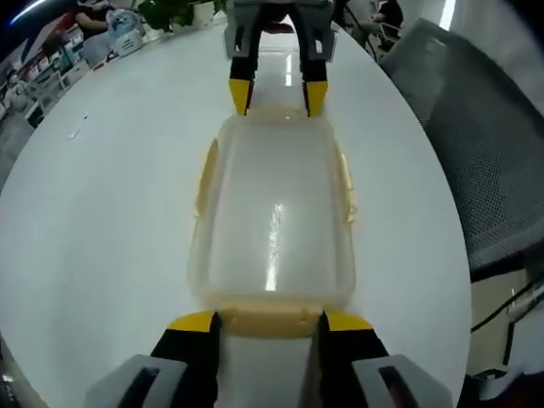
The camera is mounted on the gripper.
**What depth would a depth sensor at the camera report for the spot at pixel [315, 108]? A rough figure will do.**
It's 19 cm away.

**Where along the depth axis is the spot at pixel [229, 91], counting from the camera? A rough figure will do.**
About 24 cm from the camera.

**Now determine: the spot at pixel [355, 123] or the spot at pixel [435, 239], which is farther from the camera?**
Looks like the spot at pixel [355, 123].

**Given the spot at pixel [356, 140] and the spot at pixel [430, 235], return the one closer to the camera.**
Closer: the spot at pixel [430, 235]

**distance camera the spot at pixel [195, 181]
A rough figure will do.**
About 17 cm.

